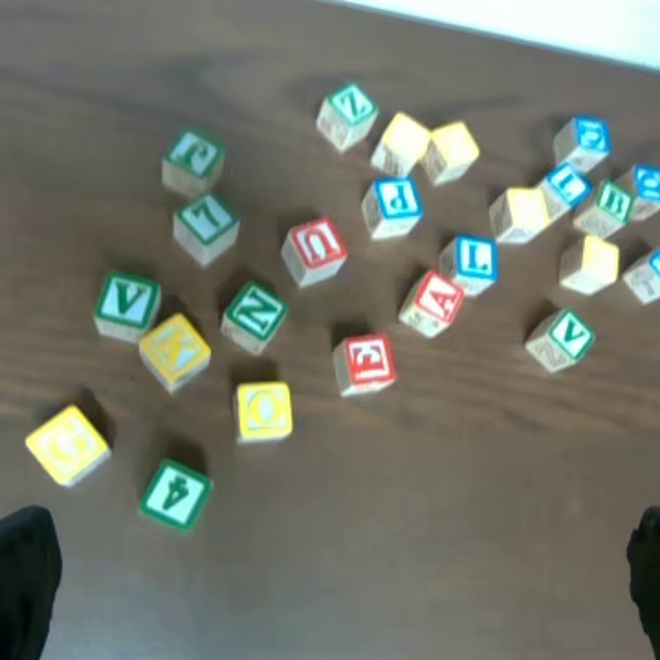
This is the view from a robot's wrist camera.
Scrolling through this picture from its lower end, which of the cropped cube located at column 191, row 171 or the green picture cube located at column 175, row 501 do you come across first? Answer: the green picture cube
Scanning upward from the bottom edge of the image, which of the green picture cube located at column 175, row 501 or the cropped cube located at column 191, row 171 do you hit first? Answer: the green picture cube
Pushing the cropped cube located at column 191, row 171 rightward: does that bring it nearer the image centre? Answer: yes
If you faced the camera, which of your ears, right or left, would be nearer to the green picture cube located at column 175, row 501? Answer: right
